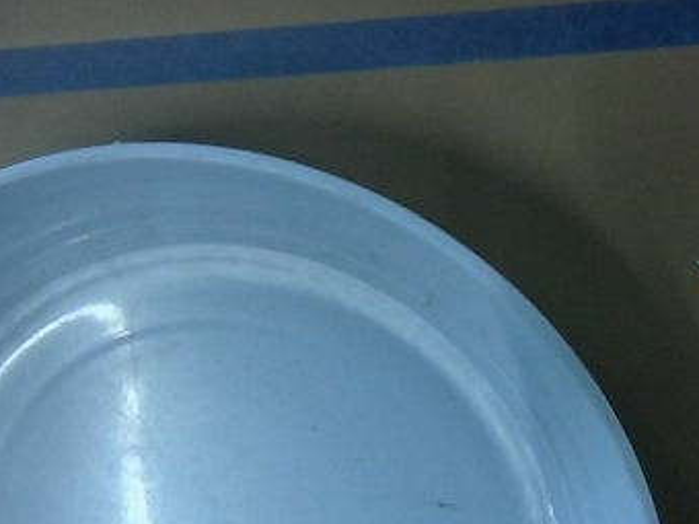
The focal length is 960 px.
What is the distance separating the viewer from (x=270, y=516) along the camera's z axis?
218mm

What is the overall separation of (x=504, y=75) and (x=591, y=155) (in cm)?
2.4

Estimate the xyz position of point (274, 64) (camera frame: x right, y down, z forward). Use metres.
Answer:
(-0.015, -0.041, 0.204)

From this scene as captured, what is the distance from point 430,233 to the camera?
17.8 centimetres

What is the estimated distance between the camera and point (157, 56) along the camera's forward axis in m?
0.21

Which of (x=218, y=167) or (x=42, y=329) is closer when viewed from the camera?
(x=218, y=167)

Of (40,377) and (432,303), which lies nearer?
(432,303)

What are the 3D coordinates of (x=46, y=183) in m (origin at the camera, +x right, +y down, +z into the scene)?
(-0.060, -0.015, 0.199)

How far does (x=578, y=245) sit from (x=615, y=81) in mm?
34

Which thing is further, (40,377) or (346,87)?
(40,377)

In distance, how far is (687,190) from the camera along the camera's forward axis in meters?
0.19

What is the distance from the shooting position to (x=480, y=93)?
0.640 feet

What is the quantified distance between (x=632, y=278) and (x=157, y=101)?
0.352 ft

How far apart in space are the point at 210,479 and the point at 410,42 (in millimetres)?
106

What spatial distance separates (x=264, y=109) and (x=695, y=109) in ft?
0.29

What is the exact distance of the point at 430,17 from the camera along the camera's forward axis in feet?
0.64

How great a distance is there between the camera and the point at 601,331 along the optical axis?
197 millimetres

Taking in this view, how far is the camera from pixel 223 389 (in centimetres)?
21.5

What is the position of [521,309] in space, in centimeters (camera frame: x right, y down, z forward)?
(3.3, 0.9, 18.2)

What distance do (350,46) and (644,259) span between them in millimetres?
75

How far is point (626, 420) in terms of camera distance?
19.9 cm
